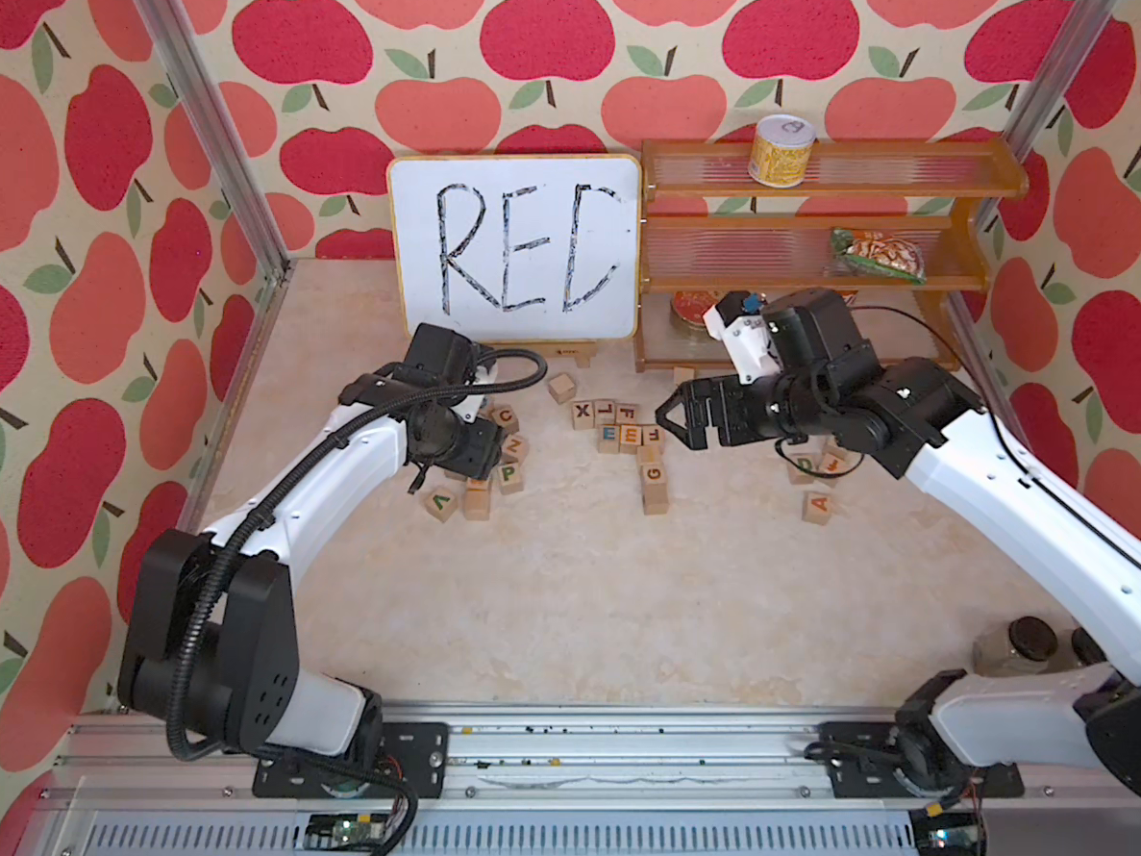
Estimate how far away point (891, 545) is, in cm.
90.8
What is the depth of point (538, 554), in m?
0.90
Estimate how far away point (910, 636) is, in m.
0.84
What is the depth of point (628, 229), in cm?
99.0
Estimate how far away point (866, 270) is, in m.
0.97
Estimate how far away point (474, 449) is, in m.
0.79
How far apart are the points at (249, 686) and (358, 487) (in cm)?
16.0
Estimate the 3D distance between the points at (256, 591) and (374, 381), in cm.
24.4
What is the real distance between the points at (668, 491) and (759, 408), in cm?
34.4
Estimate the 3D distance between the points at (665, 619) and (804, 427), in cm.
37.0
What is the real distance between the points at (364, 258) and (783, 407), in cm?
86.9
